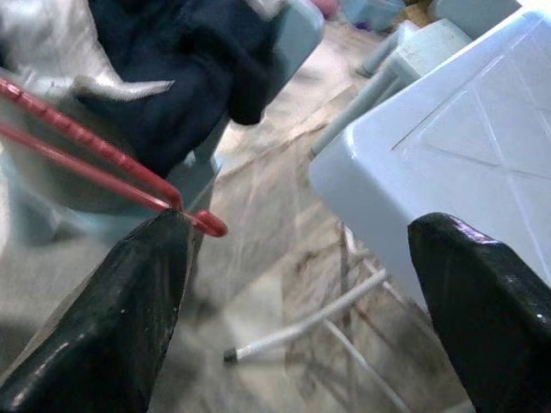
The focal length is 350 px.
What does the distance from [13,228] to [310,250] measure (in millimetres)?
740

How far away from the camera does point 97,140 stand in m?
0.26

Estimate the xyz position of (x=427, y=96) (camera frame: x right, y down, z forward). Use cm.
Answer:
(10.4, -7.4, 23.8)

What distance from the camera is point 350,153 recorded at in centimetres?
17.4

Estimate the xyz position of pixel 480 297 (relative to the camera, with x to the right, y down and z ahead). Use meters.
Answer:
(0.041, 0.019, 0.070)

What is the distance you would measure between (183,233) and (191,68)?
0.34 meters

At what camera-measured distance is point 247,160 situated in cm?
113.3

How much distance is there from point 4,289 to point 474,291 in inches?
35.80

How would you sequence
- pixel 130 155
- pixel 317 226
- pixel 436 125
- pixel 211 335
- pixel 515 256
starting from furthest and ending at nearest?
pixel 317 226, pixel 211 335, pixel 130 155, pixel 436 125, pixel 515 256

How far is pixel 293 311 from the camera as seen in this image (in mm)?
937

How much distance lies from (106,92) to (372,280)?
602 mm

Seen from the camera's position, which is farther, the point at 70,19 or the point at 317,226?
the point at 317,226

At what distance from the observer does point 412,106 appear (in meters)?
0.22

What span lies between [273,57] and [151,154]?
0.24 m

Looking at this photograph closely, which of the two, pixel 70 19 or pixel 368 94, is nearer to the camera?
pixel 70 19

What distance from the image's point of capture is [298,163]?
1.22m

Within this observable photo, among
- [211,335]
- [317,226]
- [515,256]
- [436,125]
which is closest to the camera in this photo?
[515,256]

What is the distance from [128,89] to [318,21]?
10.75 inches

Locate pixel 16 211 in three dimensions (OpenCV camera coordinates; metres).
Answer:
(-0.493, 0.014, 0.656)

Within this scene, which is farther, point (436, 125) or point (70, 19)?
point (70, 19)

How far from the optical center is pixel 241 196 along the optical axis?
105.6 centimetres

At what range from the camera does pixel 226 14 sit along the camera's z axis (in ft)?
1.29

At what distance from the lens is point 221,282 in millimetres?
902
